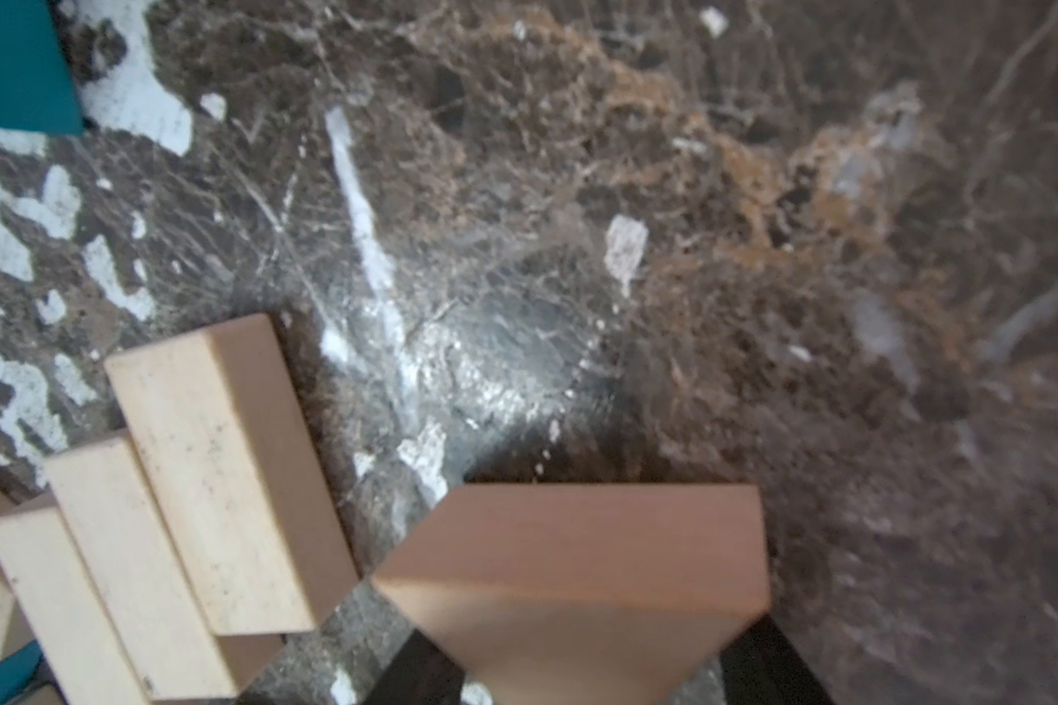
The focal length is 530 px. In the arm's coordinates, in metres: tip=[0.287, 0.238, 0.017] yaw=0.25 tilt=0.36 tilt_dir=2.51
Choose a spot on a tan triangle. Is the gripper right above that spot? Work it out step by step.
Tan triangle: pixel (577, 579)
Spot straight below the gripper: (593, 625)
Offset right in the picture ≈ 0.003 m
Offset up in the picture ≈ 0.022 m
Picture right, in the arm's axes = (cos(yaw), sin(yaw)) = (cos(0.25), sin(0.25)) = (0.969, 0.247)
Picture up, in the arm's axes = (-sin(yaw), cos(yaw)) = (-0.247, 0.969)
Move = offset right × picture right + offset up × picture up = 0.003 × (0.969, 0.247) + 0.022 × (-0.247, 0.969) = (-0.003, 0.022) m
Goal = tip + move = (0.287, 0.238) + (-0.003, 0.022) = (0.284, 0.260) m
Distance to move = √((-0.003)² + 0.022²) = 0.022 m
Lined up (within 0.02 m)? 0.022 ≥ 0.02, so no
